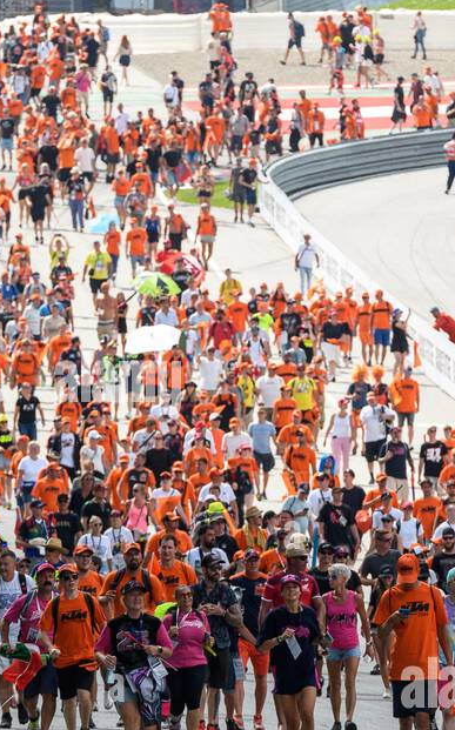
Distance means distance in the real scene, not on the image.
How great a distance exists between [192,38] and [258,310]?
103 feet

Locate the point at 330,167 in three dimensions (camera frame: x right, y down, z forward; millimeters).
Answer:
(2478, -4738, 58530)

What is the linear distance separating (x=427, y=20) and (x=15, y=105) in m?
24.7

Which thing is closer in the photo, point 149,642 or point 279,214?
point 149,642

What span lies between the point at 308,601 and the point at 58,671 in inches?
76.4

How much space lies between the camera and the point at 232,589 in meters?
19.5

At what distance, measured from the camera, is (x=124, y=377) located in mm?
37852

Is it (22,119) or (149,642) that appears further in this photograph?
(22,119)

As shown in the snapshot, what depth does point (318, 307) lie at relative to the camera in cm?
3965

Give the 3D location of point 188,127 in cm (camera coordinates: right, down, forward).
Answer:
(-88, -538, 5508)

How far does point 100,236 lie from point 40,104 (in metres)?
10.3

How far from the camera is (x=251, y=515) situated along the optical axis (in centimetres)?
2197

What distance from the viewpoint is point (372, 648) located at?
23.2 m

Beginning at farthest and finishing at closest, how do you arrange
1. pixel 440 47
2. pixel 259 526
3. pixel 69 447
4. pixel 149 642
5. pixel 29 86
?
1. pixel 440 47
2. pixel 29 86
3. pixel 69 447
4. pixel 259 526
5. pixel 149 642

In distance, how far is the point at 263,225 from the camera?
168ft

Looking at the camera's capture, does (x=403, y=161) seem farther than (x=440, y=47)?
No

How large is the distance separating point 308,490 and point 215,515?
6417mm

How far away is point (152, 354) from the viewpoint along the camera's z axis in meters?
37.4

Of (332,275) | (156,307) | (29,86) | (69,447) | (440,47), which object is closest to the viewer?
(69,447)

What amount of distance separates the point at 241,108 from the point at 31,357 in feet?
74.4

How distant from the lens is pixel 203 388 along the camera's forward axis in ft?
119

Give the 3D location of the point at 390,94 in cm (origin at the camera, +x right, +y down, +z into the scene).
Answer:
(452, -750, 6778)

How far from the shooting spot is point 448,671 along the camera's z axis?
670 inches
